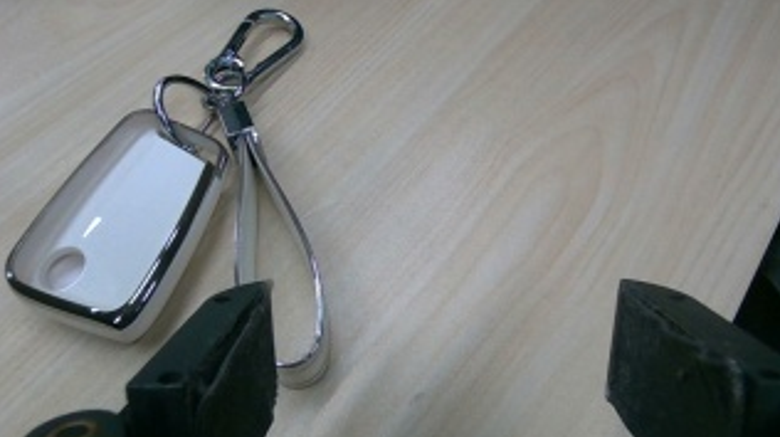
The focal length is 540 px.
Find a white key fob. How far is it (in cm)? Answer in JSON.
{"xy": [107, 245], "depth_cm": 14.3}
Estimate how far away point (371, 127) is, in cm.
17.9
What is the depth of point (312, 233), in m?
0.159
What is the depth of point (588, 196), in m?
0.166
